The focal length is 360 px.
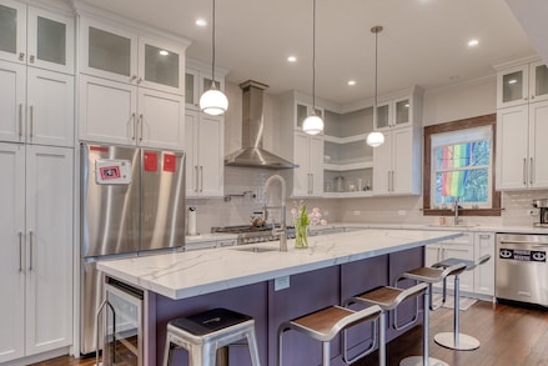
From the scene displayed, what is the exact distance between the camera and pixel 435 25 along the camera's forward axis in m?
3.29

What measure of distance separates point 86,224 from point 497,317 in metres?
4.04

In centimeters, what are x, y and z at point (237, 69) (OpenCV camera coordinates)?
(-45, -143, 455)

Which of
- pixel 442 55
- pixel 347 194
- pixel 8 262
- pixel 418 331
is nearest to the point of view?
pixel 8 262

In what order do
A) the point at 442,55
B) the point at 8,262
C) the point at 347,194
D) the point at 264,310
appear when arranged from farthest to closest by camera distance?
the point at 347,194, the point at 442,55, the point at 8,262, the point at 264,310

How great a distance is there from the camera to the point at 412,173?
5.18 meters

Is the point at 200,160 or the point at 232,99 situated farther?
the point at 232,99

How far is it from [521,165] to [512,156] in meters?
0.14

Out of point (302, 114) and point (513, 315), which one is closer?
point (513, 315)

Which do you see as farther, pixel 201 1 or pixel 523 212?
pixel 523 212

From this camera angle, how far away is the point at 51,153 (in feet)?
9.59

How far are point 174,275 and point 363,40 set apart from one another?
10.1 ft

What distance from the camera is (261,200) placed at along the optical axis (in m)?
5.26

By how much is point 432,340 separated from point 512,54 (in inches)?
127

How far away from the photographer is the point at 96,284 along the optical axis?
119 inches

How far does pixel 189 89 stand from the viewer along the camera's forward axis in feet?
13.7

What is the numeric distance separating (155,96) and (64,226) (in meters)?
1.40

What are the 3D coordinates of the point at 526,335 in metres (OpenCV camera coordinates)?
(2.28, 1.37, 3.15)

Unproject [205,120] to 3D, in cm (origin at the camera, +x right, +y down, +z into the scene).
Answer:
(-80, -74, 428)

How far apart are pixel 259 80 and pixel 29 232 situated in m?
3.26

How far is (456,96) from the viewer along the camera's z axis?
5.05 metres

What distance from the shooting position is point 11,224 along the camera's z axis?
108 inches

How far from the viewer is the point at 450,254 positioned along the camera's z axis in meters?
4.55
